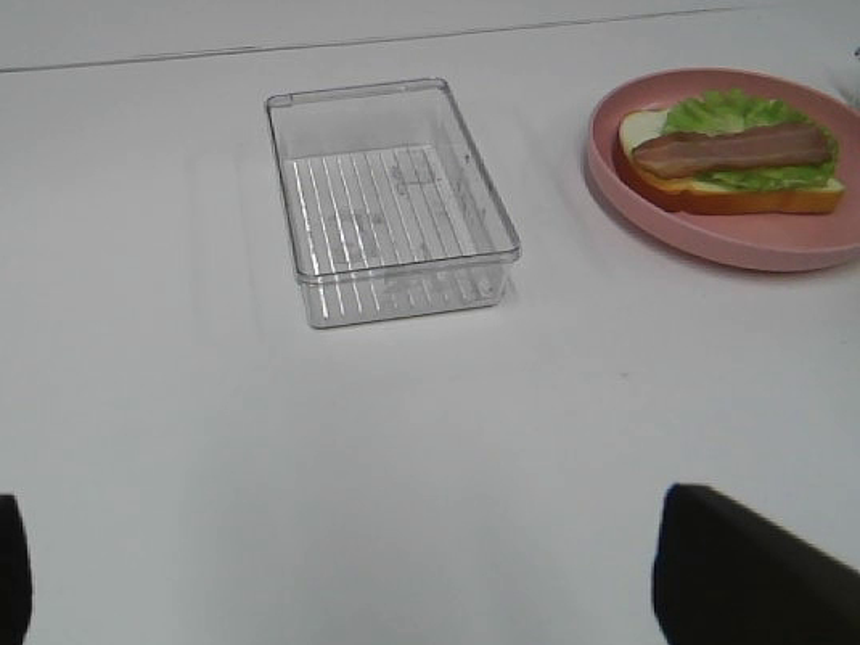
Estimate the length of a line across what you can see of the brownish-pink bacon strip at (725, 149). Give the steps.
Physical span ≈ 12.9 cm
Opposite edges: (636, 159), (824, 140)
Span in the image = √((824 - 636)² + (159 - 140)²) = 189 px
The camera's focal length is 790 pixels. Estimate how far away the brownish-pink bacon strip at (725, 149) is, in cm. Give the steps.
Depth = focal length · physical span / span in the image = 790 · 12.9 / 189 = 53.9 cm
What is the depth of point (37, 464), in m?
0.424
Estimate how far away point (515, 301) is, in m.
0.500
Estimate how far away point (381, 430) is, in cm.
43.7
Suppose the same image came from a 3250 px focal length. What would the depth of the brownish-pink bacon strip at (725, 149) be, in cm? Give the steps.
Depth = focal length · physical span / span in the image = 3250 · 12.9 / 189 = 221.8 cm
